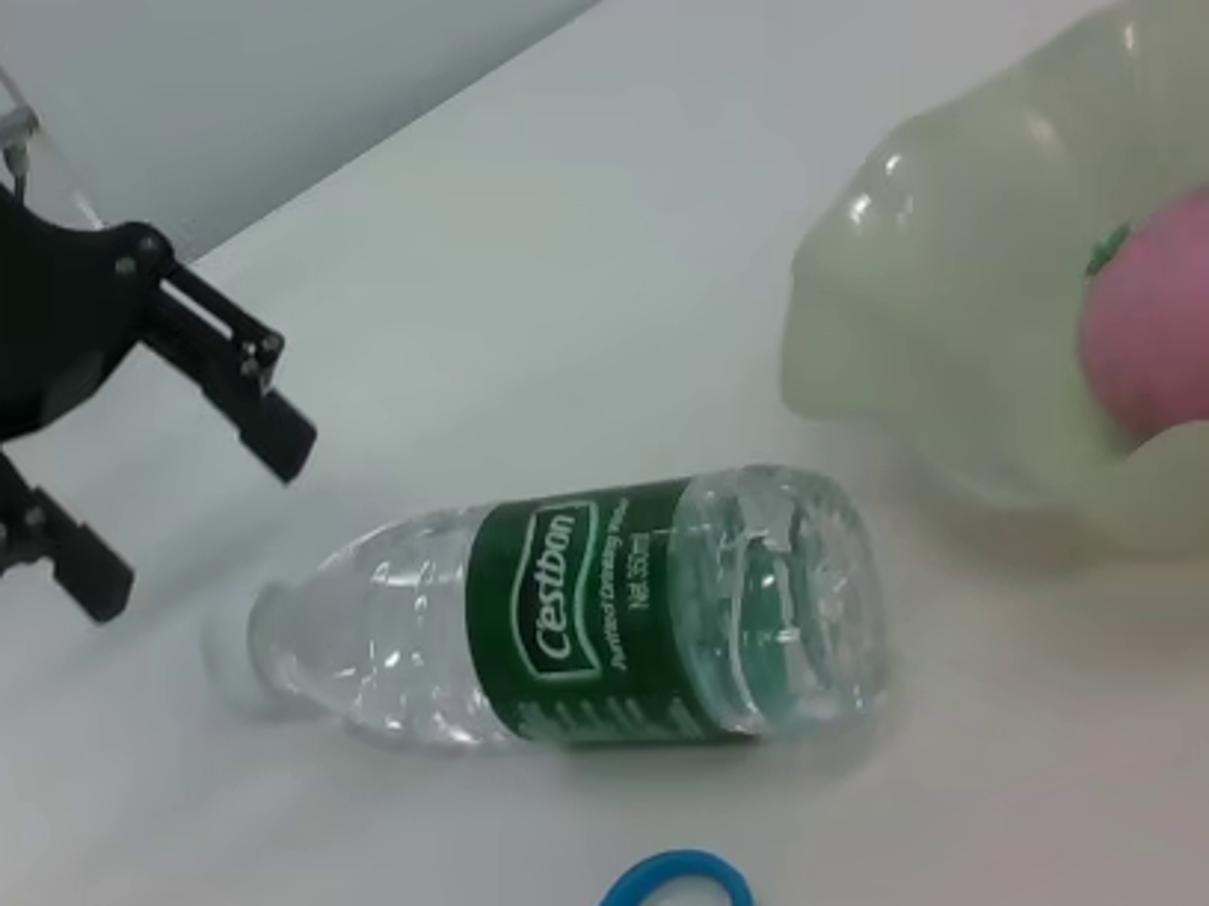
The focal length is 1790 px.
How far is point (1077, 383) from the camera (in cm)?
46.3
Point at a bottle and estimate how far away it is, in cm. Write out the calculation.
Location: (703, 608)
Opposite edges: (525, 503), (560, 740)
Span in the image = √((560 − 525)² + (740 − 503)²) = 240 px
Actual span ≈ 5.6 cm
Distance from the camera = focal length × actual span / span in the image = 1790 × 5.6 / 240 = 41.8 cm
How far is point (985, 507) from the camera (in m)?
0.453
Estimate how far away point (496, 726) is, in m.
0.429
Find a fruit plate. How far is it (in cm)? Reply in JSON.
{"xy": [934, 312], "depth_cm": 48.6}
